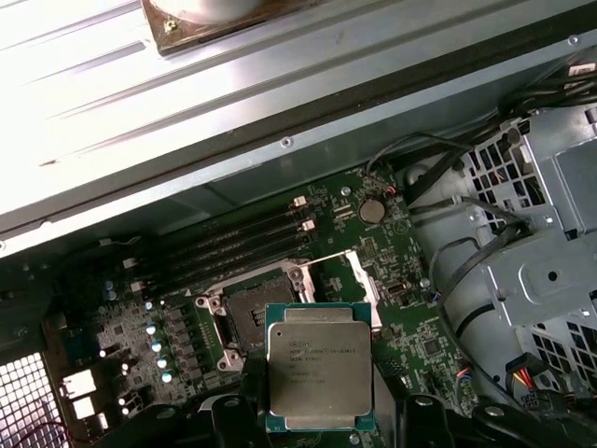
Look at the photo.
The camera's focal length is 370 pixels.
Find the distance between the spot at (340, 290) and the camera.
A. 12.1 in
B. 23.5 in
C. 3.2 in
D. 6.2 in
A
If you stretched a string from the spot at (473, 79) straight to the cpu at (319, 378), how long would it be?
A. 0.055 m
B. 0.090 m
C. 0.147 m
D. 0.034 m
C
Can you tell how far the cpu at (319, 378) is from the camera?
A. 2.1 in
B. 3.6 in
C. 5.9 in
C
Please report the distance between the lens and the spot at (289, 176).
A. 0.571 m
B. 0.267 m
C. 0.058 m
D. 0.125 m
B
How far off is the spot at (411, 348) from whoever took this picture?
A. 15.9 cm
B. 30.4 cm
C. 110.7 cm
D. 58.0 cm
B
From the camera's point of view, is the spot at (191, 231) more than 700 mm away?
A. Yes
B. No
B
